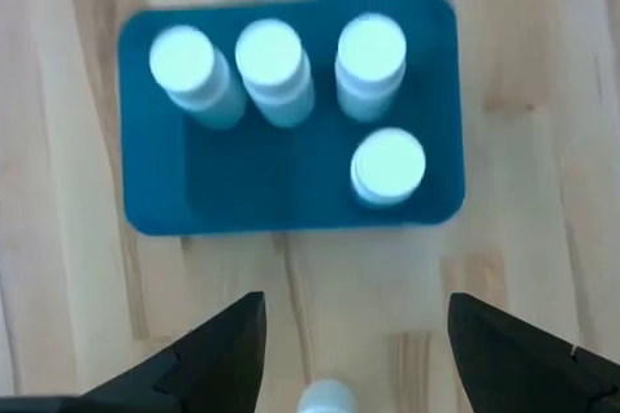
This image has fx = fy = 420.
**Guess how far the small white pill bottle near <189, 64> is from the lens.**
22.3 centimetres.

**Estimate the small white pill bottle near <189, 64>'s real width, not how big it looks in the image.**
3.6 centimetres.

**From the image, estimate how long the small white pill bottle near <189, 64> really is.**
7.3 centimetres.

